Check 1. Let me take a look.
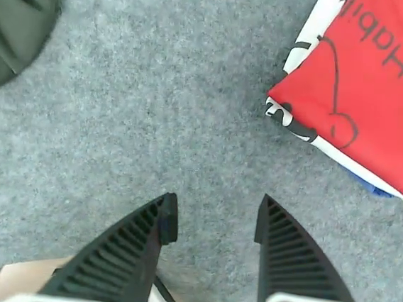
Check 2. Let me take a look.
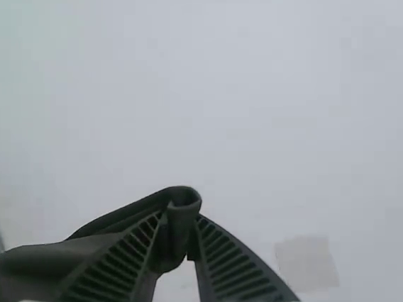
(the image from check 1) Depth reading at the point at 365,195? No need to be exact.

26 cm

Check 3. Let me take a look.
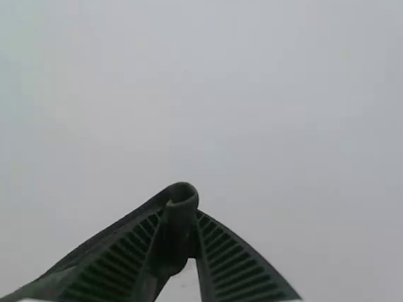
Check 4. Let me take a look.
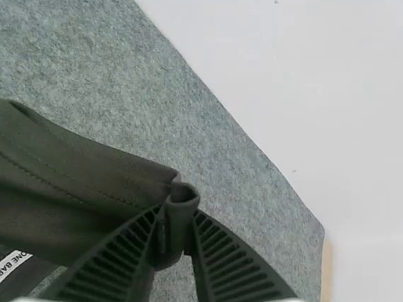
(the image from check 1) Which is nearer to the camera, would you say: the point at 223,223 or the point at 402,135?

The point at 402,135

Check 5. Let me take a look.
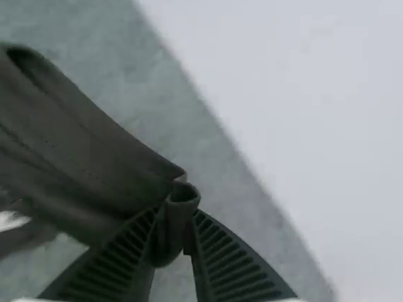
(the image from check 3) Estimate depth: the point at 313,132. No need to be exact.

38 cm

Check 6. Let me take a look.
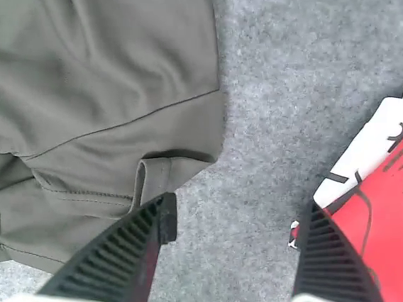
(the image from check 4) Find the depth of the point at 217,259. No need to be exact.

10 cm

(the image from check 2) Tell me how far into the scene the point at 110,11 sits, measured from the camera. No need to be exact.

36 cm

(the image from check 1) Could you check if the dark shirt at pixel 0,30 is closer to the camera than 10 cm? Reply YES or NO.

NO

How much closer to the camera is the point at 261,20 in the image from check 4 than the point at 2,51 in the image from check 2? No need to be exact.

6 cm

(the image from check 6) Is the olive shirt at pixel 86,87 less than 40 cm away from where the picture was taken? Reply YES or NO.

YES

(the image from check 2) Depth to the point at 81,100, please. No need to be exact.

37 cm

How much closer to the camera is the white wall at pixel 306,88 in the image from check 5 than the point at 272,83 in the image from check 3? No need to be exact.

13 cm

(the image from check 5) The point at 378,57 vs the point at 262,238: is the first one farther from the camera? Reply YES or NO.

NO

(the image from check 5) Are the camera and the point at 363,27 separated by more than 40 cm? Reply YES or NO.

NO

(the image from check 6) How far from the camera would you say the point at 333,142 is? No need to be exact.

22 cm

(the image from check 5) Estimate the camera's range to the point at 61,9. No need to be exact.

23 cm

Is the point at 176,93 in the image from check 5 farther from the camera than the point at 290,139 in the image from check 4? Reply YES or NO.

NO

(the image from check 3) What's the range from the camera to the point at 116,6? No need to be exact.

38 cm

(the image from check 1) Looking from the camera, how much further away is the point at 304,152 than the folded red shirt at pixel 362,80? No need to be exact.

4 cm

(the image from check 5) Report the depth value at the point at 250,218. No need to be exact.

35 cm

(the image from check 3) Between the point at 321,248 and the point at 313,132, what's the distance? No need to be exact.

14 cm

